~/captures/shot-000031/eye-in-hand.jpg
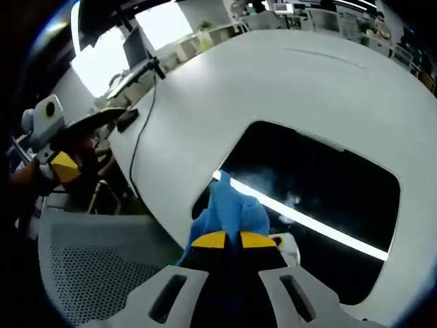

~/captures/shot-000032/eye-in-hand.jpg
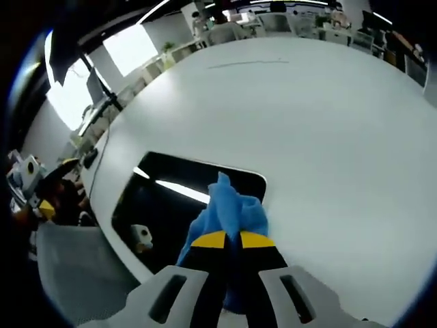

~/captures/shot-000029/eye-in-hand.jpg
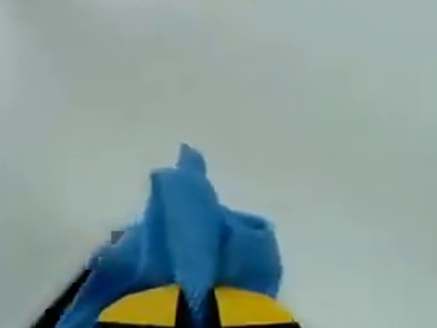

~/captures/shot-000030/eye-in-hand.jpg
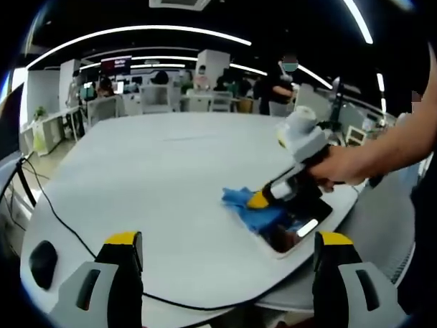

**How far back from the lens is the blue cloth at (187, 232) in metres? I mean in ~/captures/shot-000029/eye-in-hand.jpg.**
0.12 meters

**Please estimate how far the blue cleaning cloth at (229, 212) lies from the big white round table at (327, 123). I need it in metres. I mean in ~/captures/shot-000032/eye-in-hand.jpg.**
0.19 meters

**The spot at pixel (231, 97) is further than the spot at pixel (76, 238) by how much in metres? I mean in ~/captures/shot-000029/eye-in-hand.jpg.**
0.03 meters

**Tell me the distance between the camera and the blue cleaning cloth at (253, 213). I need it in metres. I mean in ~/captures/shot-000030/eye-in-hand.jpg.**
0.27 meters

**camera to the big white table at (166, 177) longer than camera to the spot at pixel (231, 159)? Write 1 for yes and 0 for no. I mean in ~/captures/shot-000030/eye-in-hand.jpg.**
0

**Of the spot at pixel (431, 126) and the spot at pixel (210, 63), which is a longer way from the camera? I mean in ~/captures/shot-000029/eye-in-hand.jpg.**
The spot at pixel (210, 63)

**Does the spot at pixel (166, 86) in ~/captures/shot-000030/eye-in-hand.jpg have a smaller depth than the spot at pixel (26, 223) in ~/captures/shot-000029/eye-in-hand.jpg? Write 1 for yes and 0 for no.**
0

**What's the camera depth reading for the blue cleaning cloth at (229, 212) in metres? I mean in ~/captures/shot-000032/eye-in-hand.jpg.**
0.11 meters

